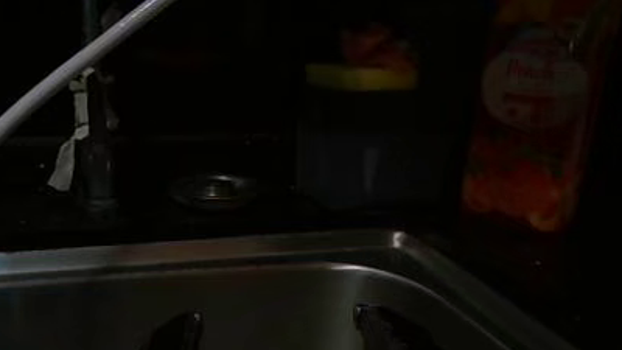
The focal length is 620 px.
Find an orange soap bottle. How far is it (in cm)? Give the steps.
Pixel: (559, 13)
Edge pixels: (492, 35), (605, 61)
Apparent size = √((605 − 492)² + (61 − 35)²) = 116 px
Physical size ≈ 8.7 cm
Depth = focal length × physical size ÷ apparent size = 620 × 8.7 ÷ 116 = 46.5 cm
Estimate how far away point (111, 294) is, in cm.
49.9
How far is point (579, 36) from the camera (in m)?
0.47
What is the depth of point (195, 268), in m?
0.51
